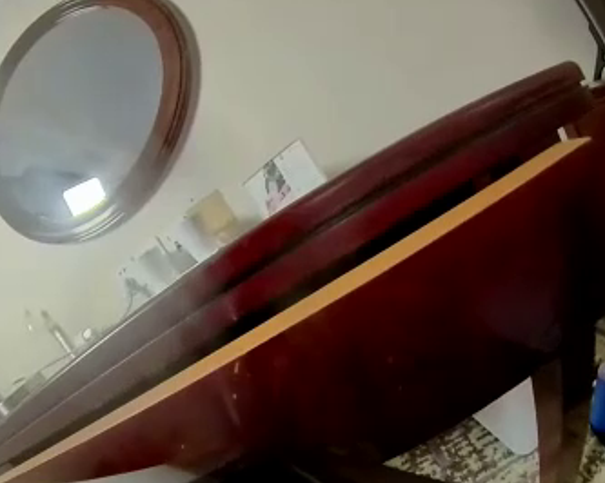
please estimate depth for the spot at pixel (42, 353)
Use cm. About 65.6 cm
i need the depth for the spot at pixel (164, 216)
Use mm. About 662 mm
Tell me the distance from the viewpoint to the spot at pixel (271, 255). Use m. About 0.123 m
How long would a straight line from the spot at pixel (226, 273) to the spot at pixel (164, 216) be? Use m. About 0.632 m
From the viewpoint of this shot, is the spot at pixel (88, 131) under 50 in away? Yep
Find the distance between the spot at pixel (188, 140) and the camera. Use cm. About 65.4 cm
